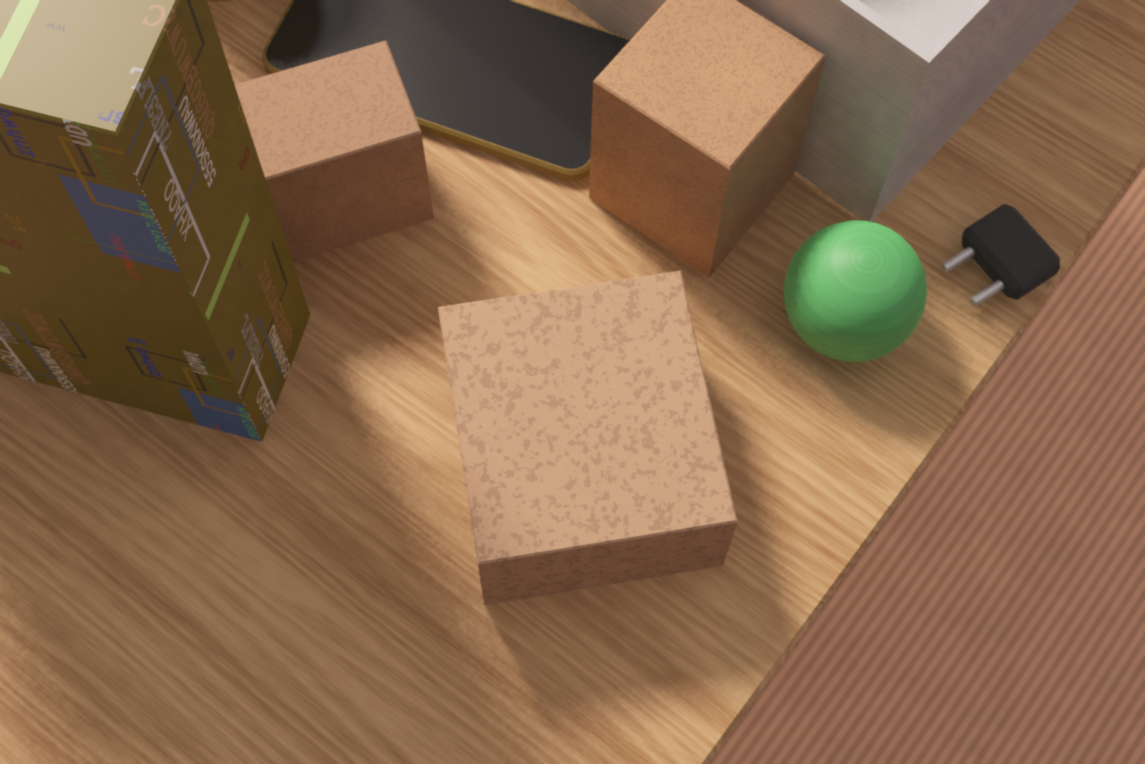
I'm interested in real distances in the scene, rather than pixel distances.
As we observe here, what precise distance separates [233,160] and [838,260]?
0.770ft

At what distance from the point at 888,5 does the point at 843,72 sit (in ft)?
0.420

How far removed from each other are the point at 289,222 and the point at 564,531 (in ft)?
0.587

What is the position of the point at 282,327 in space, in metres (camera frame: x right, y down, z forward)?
(-0.115, -0.021, 0.622)

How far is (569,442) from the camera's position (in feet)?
1.894

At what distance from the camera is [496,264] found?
668 millimetres

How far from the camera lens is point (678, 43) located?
1.991 ft

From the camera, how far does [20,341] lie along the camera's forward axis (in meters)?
0.603

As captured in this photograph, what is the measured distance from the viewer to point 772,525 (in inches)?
24.54

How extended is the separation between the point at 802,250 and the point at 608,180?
88 mm

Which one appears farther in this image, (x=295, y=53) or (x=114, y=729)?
(x=295, y=53)

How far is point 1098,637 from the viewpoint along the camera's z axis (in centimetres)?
151.1

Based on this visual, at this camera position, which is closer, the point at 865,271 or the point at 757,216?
the point at 865,271

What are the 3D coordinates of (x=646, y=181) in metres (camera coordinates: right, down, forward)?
(0.030, -0.081, 0.635)

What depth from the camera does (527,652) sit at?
0.602 metres

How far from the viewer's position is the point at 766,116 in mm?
594
